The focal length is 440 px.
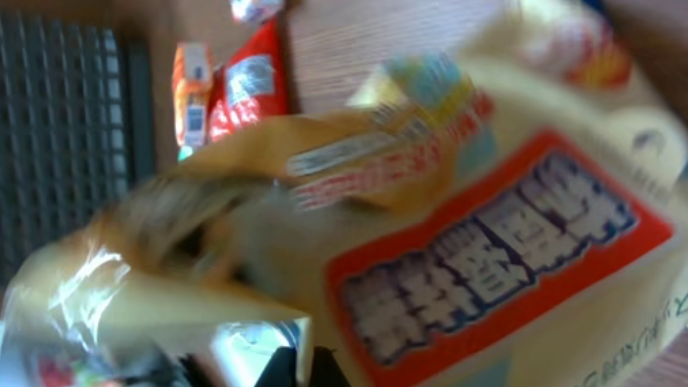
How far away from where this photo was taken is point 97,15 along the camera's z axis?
32.66 inches

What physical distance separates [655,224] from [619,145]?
2.9cm

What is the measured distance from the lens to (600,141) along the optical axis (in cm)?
16.6

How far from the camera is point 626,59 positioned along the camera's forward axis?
165 mm

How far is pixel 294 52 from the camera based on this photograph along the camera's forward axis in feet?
1.078

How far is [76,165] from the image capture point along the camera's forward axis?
1.921ft

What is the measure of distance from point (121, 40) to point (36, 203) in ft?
0.851

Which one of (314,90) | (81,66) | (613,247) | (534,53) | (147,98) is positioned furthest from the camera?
(147,98)

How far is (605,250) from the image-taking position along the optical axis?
0.151 meters

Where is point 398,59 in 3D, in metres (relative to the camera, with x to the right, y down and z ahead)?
(0.029, -0.074, 0.250)

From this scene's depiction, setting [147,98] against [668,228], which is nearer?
[668,228]

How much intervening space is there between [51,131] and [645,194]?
641mm

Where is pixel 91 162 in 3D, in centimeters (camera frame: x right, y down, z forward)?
(-36.0, -4.4, 59.9)

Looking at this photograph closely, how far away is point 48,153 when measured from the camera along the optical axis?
1.833 ft

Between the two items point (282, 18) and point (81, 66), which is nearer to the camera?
point (282, 18)

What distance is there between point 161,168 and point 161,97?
0.104m

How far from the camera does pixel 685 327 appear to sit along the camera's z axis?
157mm

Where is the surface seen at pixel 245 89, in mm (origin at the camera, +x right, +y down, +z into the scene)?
(-74, -78, 330)

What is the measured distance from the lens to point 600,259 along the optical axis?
0.490 feet

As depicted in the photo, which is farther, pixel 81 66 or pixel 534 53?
pixel 81 66

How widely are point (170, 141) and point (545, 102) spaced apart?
0.517 metres

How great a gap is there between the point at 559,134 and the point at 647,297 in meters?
0.062

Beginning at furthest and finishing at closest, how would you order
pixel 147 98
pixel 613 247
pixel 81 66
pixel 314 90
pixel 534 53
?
pixel 147 98
pixel 81 66
pixel 314 90
pixel 534 53
pixel 613 247
